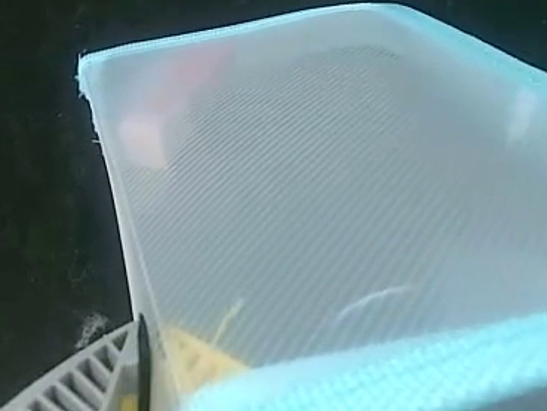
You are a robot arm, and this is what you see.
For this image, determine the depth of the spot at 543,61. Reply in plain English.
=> Relative to the camera, the spot at 543,61 sits at a depth of 11.3 inches.
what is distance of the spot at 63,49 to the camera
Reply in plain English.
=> The z-distance from the camera to the spot at 63,49 is 10.4 inches.
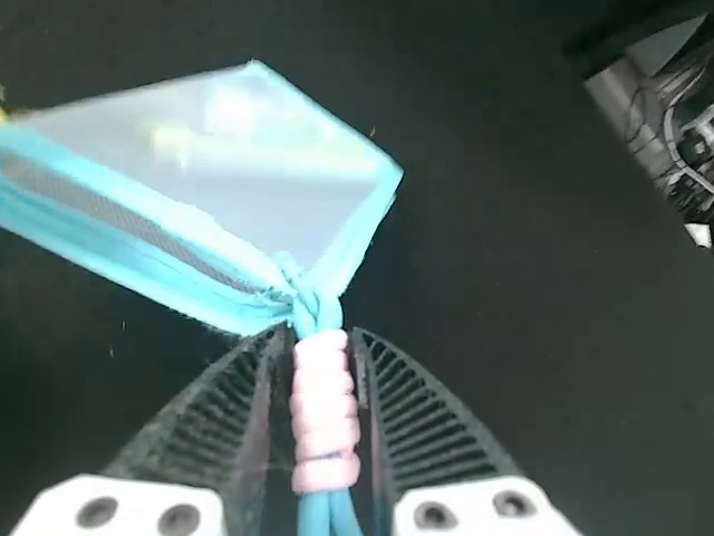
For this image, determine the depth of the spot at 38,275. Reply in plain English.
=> Relative to the camera, the spot at 38,275 sits at a depth of 10.9 inches.
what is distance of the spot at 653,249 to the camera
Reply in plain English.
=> The z-distance from the camera to the spot at 653,249 is 15.8 inches.
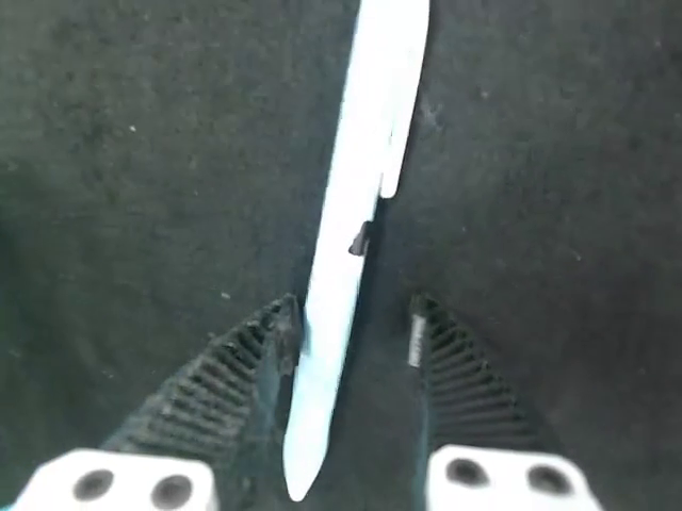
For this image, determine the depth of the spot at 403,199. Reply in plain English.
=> Relative to the camera, the spot at 403,199 sits at a depth of 4.4 inches.
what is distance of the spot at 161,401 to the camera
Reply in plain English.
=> The z-distance from the camera to the spot at 161,401 is 3.6 inches.
